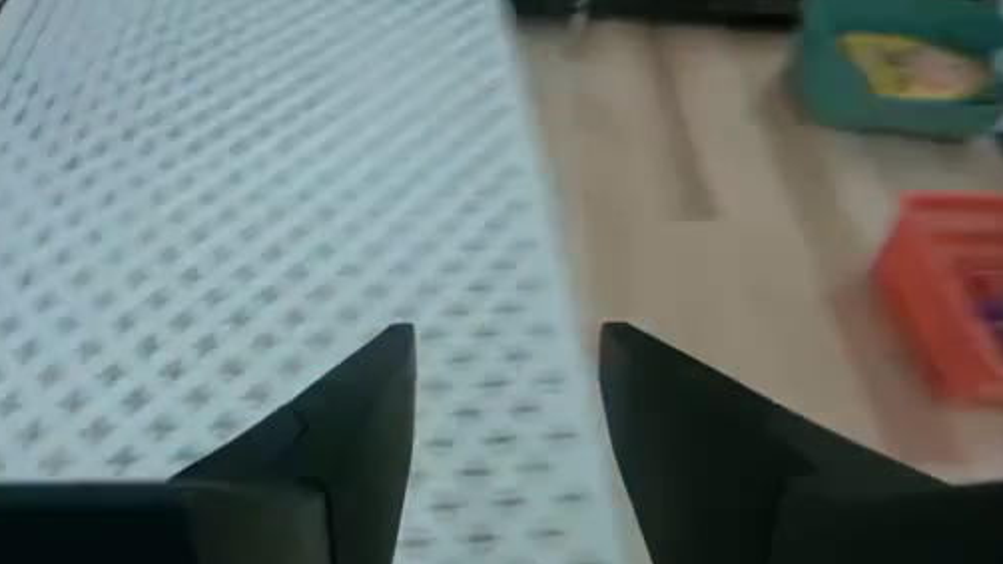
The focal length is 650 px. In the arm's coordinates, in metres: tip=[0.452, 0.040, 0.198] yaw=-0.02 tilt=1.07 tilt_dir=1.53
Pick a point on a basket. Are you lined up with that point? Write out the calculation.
Basket: at (974, 246)
Going straight down, the gripper lands: below the picture
Error right in the picture ≈ 0.305 m
Error up in the picture ≈ 0.192 m
Picture right, in the arm's axes = (cos(yaw), sin(yaw)) = (cos(-0.02), sin(-0.02)) = (1.000, -0.020)
Picture up, in the arm's axes = (-sin(yaw), cos(yaw)) = (0.020, 1.000)
Move = error right * picture right + error up * picture up = 0.305 * (1.000, -0.020) + 0.192 * (0.020, 1.000) = (0.309, 0.186) m
Target = tip + move = (0.452, 0.040) + (0.309, 0.186) = (0.761, 0.226) m
Length of the move = sqrt(0.309^2 + 0.186^2) = 0.361 m
Lined up (within 0.02 m)? 0.361 >= 0.02, so no
